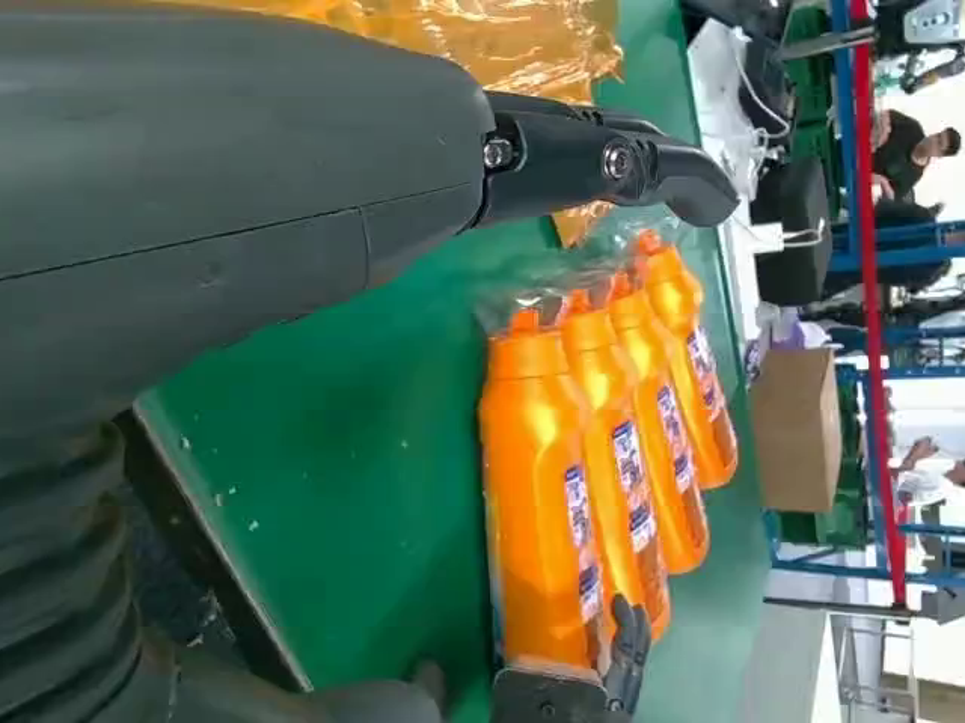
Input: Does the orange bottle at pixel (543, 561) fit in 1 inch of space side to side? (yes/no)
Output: no
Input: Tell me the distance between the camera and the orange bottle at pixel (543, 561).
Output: 15.4 inches
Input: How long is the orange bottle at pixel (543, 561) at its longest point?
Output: 8.6 inches
